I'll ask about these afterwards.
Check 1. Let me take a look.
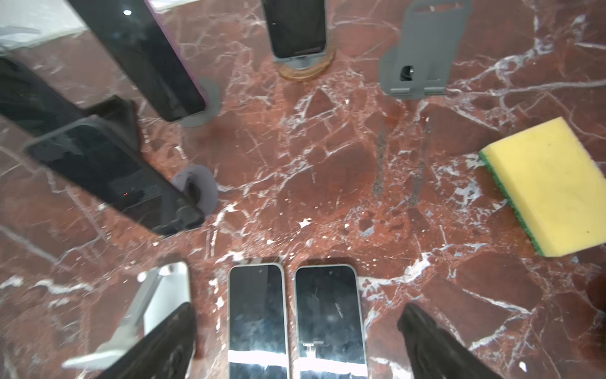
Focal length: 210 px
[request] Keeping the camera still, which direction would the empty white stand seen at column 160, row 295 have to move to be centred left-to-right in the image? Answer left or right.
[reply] right
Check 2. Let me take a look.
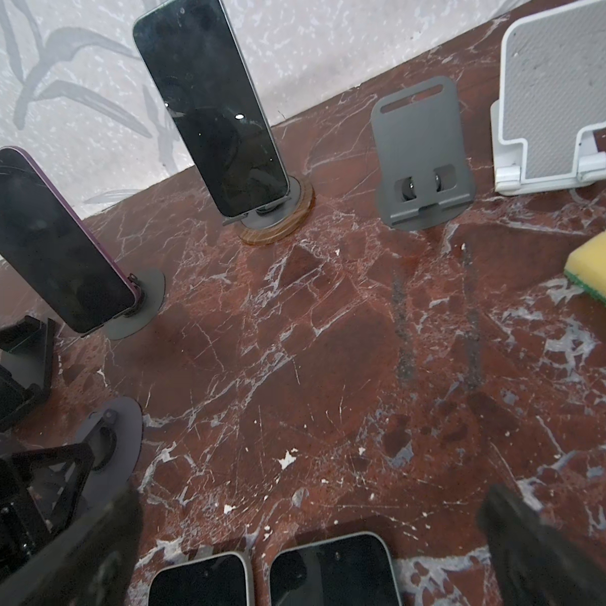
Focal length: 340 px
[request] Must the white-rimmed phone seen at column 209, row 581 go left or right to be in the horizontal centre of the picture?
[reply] right
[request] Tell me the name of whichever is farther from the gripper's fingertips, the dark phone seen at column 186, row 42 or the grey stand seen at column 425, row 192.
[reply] the dark phone
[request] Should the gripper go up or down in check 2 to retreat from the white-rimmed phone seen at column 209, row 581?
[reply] up
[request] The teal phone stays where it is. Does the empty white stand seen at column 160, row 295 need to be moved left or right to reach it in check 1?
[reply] right
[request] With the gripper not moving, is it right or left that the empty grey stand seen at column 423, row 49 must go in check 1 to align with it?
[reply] left
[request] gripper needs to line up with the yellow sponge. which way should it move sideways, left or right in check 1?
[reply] right
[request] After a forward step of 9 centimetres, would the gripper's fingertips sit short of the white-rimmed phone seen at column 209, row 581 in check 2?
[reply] no
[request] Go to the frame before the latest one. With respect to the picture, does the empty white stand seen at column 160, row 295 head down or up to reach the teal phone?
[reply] up
